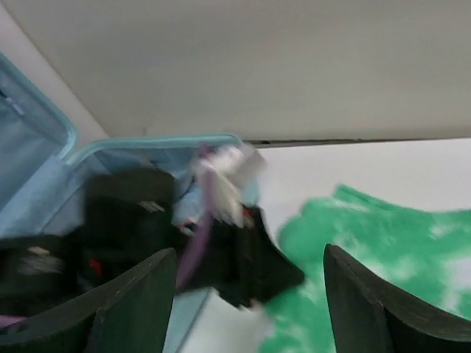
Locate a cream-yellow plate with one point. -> I can't find the cream-yellow plate in this picture.
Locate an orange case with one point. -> This photo doesn't show any orange case.
Give a pixel on any cloth, and its distance along the optical axis in centimetres. -> <392, 249>, 44.1 centimetres
